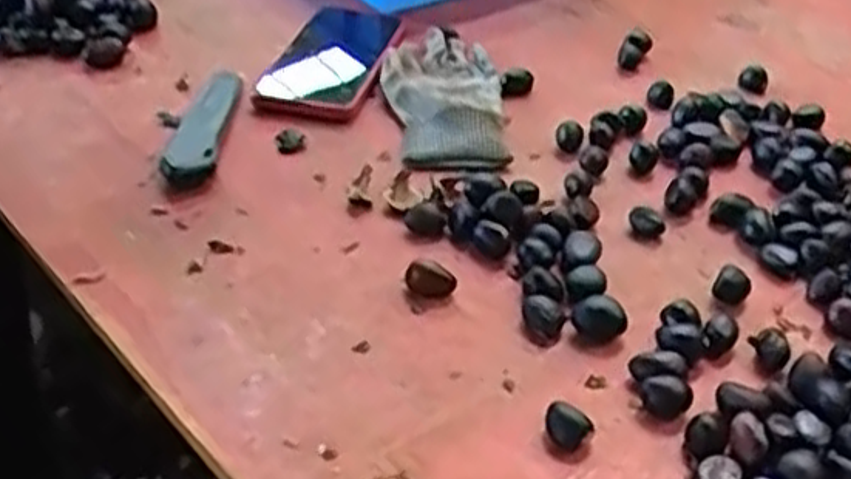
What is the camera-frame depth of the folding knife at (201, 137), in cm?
70.3
